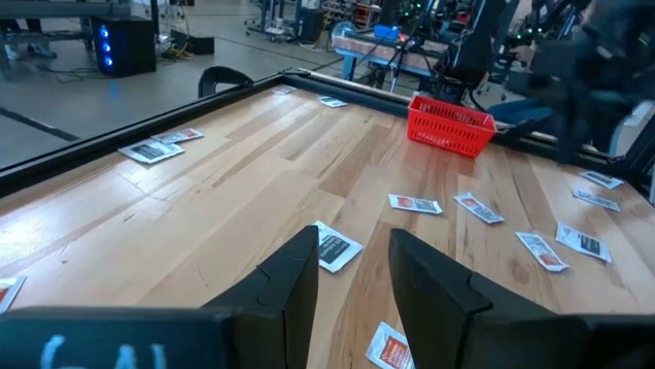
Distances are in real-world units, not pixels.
The straight-line distance between the spot at (x=12, y=209) and the spot at (x=180, y=301) is 8 in.
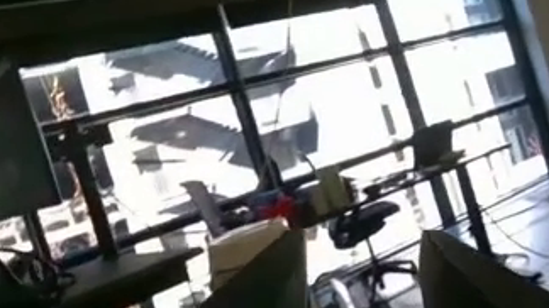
The straight-line distance between the spot at (x=432, y=110) and the spot at (x=166, y=225) is 89 in.
